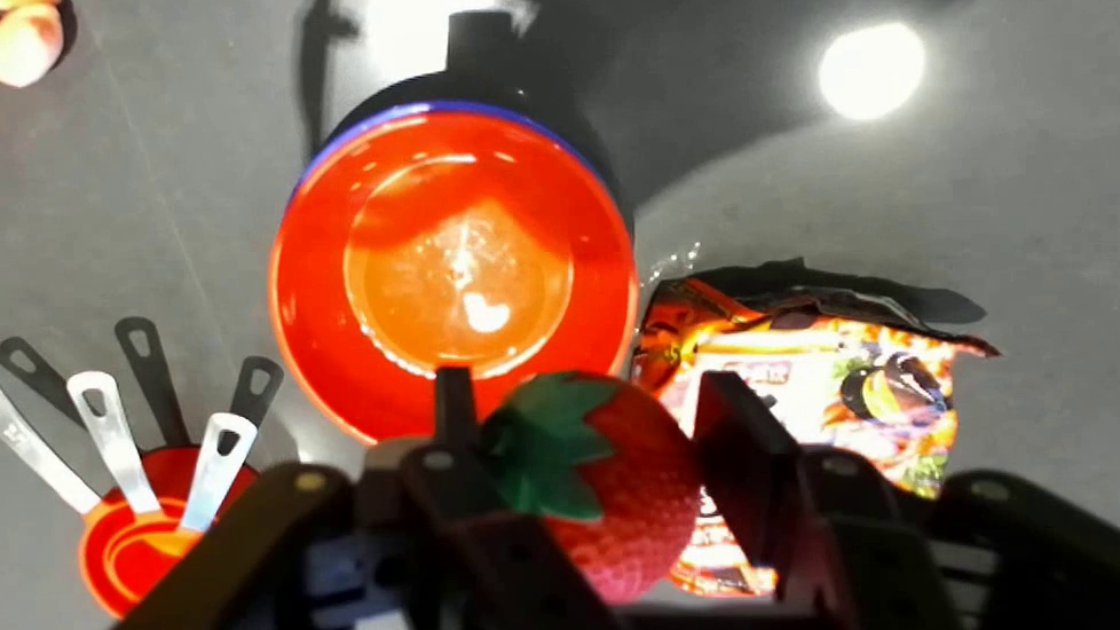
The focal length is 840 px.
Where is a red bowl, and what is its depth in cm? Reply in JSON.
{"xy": [452, 252], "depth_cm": 36.1}
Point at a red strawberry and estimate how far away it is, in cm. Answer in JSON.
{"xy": [590, 450], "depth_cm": 15.4}
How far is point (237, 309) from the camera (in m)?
0.395
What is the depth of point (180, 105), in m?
0.356
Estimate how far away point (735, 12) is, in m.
0.321
